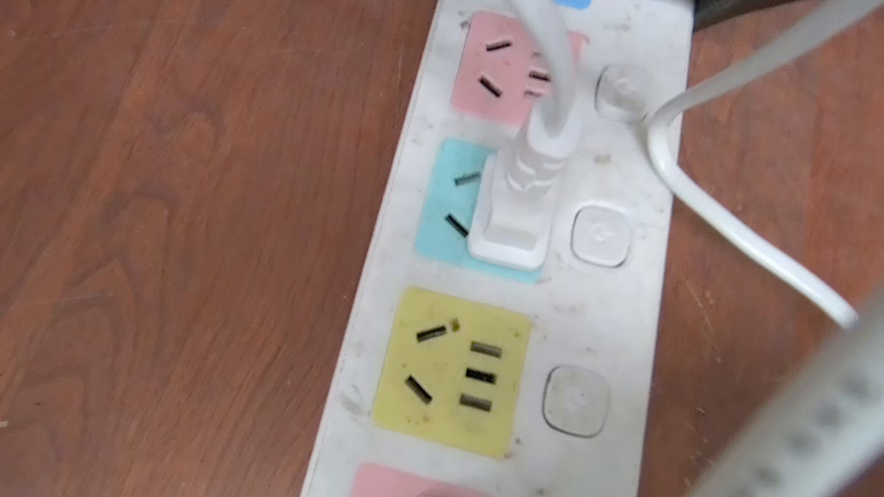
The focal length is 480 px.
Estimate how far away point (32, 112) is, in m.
0.166
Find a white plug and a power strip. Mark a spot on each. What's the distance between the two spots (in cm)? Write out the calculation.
White plug: at (515, 207), depth ≈ 12.1 cm
Power strip: at (491, 383), depth ≈ 11.8 cm
Gap in the image plane ≈ 4.1 cm
Depth gap = 12.1 − 11.8 = 0.3 cm
Distance = √(gap in the image plane² + depth gap²) = √(4.1² + 0.3²) = 4.1 cm
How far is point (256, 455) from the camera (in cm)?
14.1
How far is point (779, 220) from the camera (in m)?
0.162
